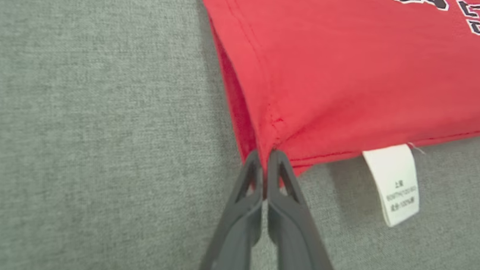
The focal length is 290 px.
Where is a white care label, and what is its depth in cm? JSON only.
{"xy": [395, 184], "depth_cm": 12.3}
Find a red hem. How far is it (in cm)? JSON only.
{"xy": [345, 153], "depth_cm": 13.5}
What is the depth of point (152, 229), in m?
0.103
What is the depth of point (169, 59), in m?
0.129
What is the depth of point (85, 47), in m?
0.117
